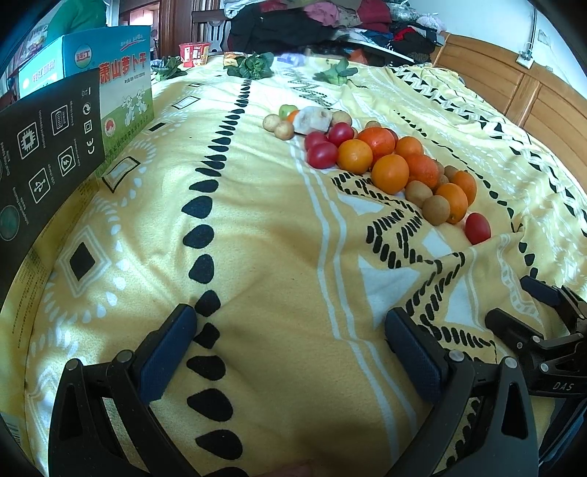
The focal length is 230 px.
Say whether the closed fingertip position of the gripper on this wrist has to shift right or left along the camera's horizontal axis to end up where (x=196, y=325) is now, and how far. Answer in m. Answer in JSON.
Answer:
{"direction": "left", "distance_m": 0.044}

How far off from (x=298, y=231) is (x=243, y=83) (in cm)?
40.8

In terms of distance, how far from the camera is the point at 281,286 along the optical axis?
10.2cm

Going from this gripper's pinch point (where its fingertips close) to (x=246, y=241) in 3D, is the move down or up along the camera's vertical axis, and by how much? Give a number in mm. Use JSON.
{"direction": "up", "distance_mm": 36}

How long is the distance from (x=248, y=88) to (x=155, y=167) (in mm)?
294

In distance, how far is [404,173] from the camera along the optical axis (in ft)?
0.572

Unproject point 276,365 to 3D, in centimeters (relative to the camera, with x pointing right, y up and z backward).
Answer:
(-0.7, -4.8, -8.0)

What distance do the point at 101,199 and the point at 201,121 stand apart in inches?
5.74

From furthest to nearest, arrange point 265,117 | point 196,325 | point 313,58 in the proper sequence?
point 313,58, point 265,117, point 196,325

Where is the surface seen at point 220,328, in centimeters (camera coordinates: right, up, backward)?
(-3.1, -3.6, -9.0)

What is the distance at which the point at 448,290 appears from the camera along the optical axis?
0.117 metres

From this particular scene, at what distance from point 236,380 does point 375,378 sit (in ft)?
0.187

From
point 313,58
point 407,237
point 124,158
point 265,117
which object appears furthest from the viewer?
point 313,58

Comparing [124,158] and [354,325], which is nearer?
[354,325]

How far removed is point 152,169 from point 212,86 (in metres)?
0.290

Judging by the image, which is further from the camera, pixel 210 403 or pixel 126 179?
pixel 126 179

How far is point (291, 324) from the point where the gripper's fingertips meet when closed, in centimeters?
3.9

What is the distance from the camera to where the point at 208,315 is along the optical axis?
94mm

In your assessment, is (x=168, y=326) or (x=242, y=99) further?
(x=242, y=99)

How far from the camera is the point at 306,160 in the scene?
19.9cm

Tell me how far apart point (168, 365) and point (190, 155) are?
0.155m

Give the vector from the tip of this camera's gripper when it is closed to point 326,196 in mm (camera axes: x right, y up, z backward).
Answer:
(23, 67, -15)

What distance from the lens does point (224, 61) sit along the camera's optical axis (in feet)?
1.970

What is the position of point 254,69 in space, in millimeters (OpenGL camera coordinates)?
(-95, 438, -434)

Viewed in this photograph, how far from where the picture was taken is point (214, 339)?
0.088 meters

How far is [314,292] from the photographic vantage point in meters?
0.104

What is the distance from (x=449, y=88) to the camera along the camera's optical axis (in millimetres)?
570
